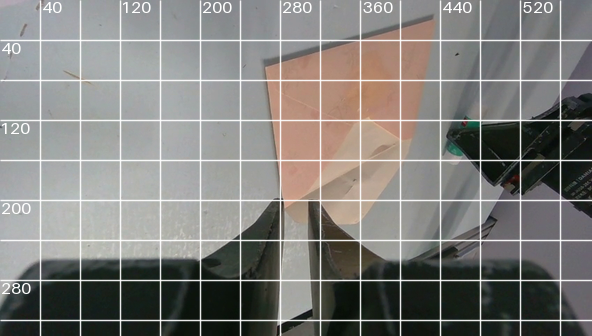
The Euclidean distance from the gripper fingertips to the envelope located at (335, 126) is 10.1cm.
